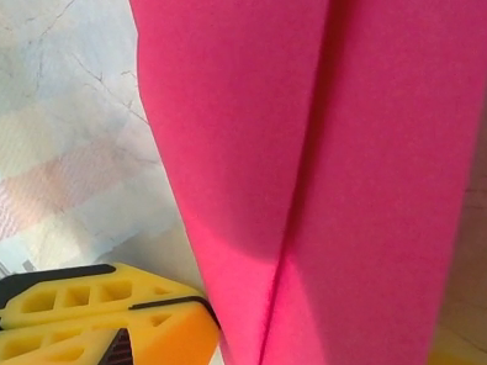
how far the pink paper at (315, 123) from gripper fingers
roughly 47 millimeters
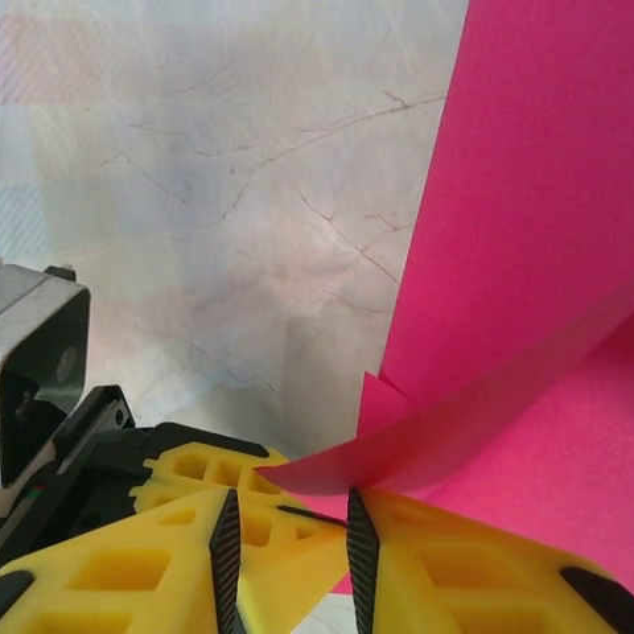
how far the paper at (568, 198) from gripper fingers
roughly 78 millimeters
